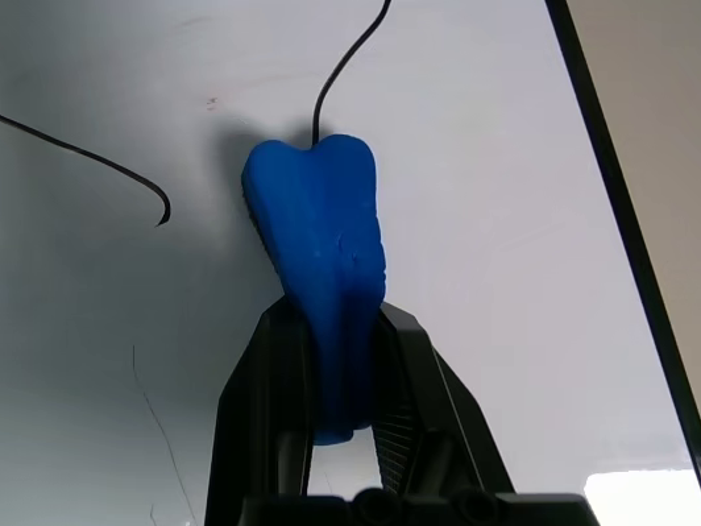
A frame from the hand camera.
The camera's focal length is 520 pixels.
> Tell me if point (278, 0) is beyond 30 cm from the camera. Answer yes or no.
No
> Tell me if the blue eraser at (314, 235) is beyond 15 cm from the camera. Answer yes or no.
No
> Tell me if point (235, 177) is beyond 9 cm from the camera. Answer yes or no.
Yes
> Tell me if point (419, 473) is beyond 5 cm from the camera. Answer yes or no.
Yes
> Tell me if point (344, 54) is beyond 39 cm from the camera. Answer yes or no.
No
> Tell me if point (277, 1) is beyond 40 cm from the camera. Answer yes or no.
No
